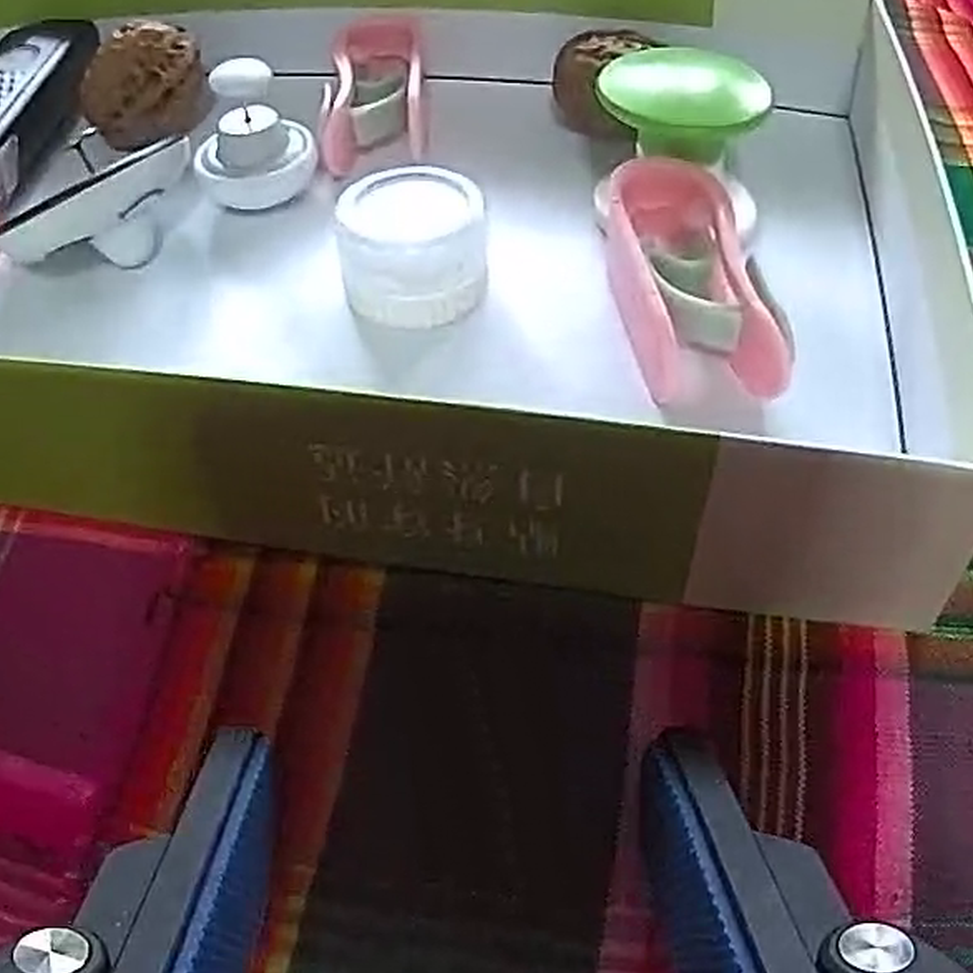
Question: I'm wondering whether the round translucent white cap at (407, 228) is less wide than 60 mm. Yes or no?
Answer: yes

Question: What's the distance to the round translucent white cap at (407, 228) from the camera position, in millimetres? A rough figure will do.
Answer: roughly 171 mm

